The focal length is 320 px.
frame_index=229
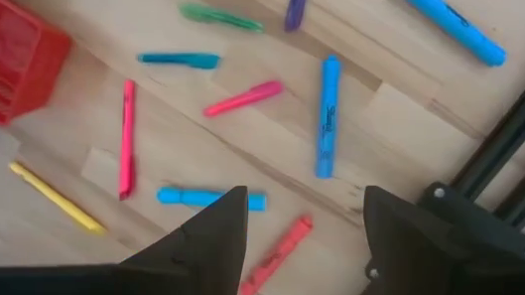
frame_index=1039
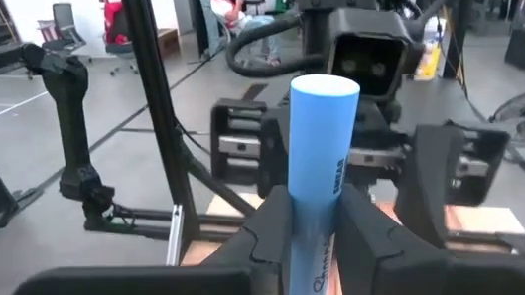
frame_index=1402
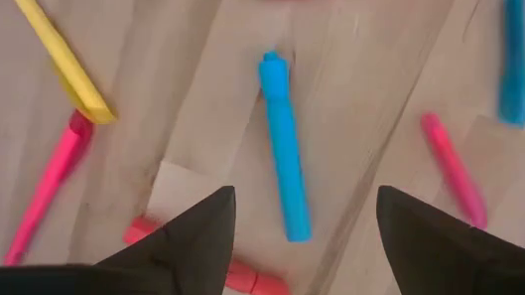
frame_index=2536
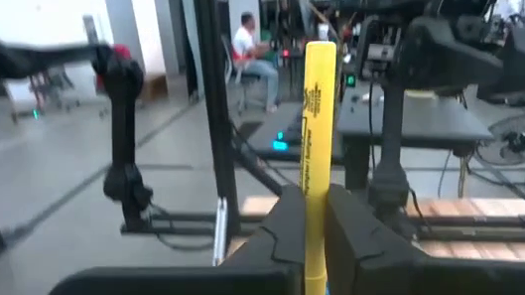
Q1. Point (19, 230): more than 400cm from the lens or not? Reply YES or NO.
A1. NO

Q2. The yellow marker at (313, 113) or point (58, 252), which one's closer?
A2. the yellow marker at (313, 113)

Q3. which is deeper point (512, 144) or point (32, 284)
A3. point (512, 144)

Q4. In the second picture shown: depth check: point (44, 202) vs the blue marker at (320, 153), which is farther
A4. point (44, 202)

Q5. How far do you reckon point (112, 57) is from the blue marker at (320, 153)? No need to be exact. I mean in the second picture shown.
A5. around 631cm

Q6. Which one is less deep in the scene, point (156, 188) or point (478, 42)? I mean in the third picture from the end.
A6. point (156, 188)

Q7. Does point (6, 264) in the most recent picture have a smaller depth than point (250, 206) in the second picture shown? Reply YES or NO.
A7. NO

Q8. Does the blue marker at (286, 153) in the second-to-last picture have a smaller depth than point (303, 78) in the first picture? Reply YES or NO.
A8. YES

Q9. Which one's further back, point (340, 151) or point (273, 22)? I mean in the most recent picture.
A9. point (273, 22)

